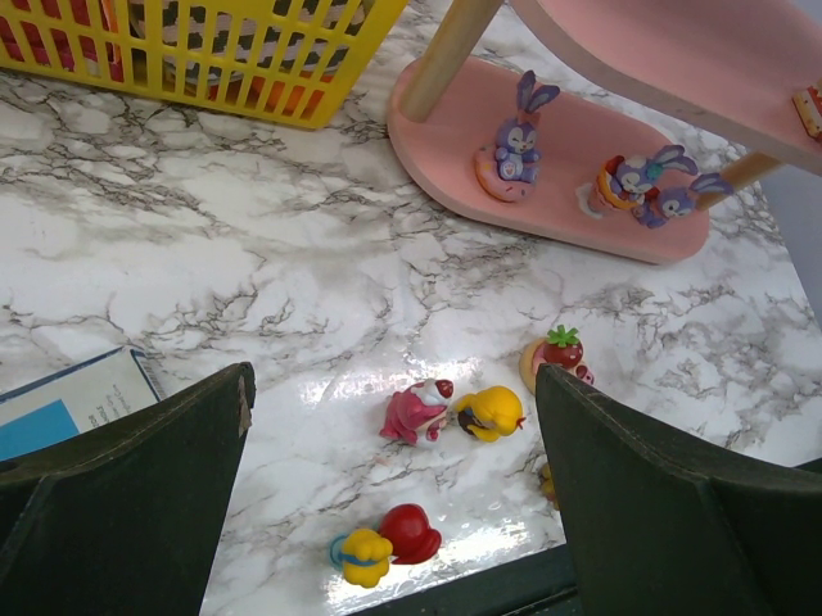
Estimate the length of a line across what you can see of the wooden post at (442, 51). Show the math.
Real size ≈ 2.8 cm
Opposite edges: (430, 43), (461, 63)
Apparent size = √((461 − 430)² + (63 − 43)²) = 37 px
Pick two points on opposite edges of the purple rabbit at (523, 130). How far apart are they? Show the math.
Real size ≈ 7.5 cm
Opposite edges: (510, 180), (534, 90)
Apparent size = √((534 − 510)² + (180 − 90)²) = 93 px
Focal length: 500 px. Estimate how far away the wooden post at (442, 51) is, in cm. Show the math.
Distance from the camera = focal length × real size / apparent size = 500 × 2.8 / 37 = 37.8 cm
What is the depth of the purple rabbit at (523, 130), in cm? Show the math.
Distance from the camera = focal length × real size / apparent size = 500 × 7.5 / 93 = 40.3 cm
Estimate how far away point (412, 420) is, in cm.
33.6
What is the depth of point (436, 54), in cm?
38.0
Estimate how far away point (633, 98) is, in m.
0.318
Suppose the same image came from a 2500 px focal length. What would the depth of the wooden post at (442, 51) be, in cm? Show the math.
Distance from the camera = focal length × real size / apparent size = 2500 × 2.8 / 37 = 189.2 cm
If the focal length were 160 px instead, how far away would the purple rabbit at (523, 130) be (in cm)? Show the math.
Distance from the camera = focal length × real size / apparent size = 160 × 7.5 / 93 = 12.9 cm
